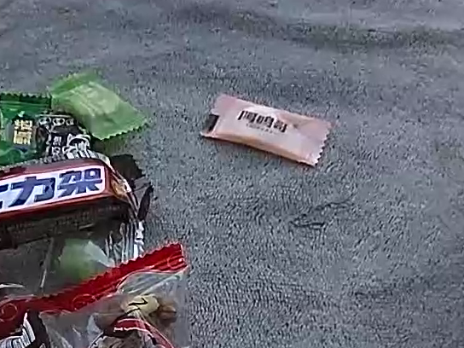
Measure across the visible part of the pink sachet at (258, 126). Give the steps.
Actual span: about 4.9 cm
Endpoints: (209, 113), (324, 144)
Span in the image = sqrt((324 - 209)^2 + (144 - 113)^2) = 119 px
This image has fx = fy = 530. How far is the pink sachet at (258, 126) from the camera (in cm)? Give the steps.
Distance = focal length * actual span / span in the image = 530 * 4.9 / 119 = 21.8 cm
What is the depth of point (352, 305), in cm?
16.9
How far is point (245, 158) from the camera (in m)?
0.204
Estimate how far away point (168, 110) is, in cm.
22.2
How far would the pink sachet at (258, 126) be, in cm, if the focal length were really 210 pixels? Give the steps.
Distance = focal length * actual span / span in the image = 210 * 4.9 / 119 = 8.6 cm
